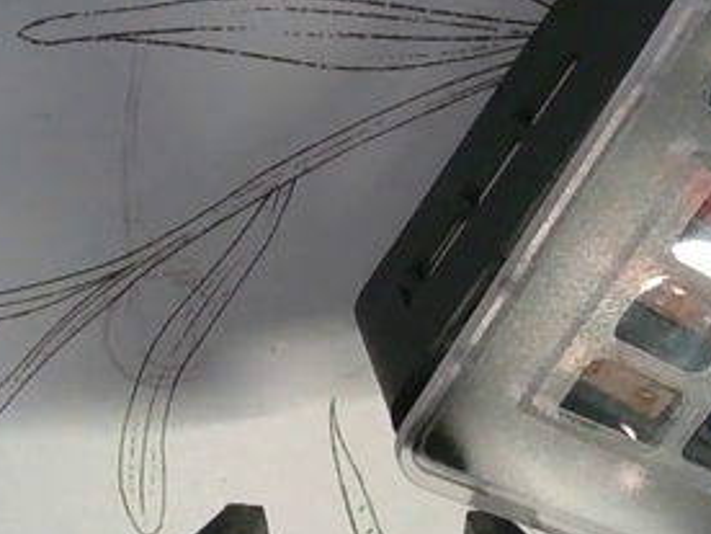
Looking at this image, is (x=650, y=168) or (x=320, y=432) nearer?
(x=650, y=168)

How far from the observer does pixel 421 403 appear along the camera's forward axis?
128mm

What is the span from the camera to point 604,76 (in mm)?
122

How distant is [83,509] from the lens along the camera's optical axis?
16.7cm

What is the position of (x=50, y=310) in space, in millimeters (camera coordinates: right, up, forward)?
(-46, -7, 153)

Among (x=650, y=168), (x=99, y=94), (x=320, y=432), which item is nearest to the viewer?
(x=650, y=168)

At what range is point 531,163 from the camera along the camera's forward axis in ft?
0.42

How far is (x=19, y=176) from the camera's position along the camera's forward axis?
14.5 cm

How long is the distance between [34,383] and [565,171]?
0.09 m

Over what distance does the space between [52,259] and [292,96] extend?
0.139 ft

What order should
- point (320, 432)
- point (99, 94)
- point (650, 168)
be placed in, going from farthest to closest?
point (320, 432) > point (99, 94) > point (650, 168)

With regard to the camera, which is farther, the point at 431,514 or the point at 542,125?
the point at 431,514

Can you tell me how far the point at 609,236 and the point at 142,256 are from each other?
69 mm

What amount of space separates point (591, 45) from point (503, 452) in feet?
0.17

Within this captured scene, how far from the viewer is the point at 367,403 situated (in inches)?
6.64

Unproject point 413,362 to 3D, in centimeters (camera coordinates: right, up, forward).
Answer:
(0.8, -1.3, 13.1)

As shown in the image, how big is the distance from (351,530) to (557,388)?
64 mm

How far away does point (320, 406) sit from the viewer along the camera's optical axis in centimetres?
16.7

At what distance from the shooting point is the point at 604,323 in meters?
0.13

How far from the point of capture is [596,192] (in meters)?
0.12

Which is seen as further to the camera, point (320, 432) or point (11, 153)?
point (320, 432)

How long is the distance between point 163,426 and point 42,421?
19 mm

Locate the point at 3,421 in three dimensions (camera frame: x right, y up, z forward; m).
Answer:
(-0.056, -0.025, 0.159)
